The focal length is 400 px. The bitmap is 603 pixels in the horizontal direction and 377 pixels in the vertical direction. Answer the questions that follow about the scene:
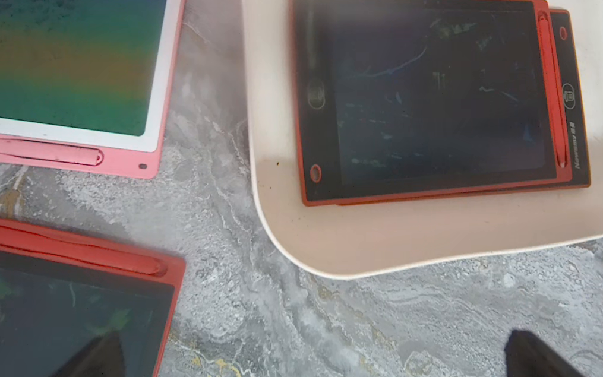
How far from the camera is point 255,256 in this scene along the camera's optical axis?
0.28 metres

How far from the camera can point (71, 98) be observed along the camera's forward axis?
249 mm

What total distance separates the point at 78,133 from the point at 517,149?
31.5 cm

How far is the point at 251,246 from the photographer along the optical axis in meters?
0.28

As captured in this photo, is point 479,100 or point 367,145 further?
point 479,100

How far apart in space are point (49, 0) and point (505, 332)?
388 millimetres

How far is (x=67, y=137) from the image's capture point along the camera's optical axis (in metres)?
0.25

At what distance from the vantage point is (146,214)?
10.39 inches

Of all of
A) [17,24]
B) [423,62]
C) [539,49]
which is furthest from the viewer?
[539,49]

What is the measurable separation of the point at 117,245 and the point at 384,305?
0.18 m

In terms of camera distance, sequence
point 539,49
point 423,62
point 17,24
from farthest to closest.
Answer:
1. point 539,49
2. point 423,62
3. point 17,24

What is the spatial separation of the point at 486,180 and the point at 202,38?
0.23m

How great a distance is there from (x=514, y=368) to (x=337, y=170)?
19.0cm

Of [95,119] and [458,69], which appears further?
[458,69]

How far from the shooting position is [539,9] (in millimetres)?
313

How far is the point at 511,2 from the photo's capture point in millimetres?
308

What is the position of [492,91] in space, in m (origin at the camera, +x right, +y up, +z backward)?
(0.152, 0.073, -0.306)

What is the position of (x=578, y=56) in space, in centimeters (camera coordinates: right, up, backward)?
(24.5, 11.0, -33.3)

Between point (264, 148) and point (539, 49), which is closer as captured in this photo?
point (264, 148)

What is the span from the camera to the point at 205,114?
0.889ft

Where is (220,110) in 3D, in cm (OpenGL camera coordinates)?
(-5.5, 5.2, -27.3)

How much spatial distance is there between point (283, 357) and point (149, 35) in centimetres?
21.8

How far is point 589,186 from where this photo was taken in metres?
0.33
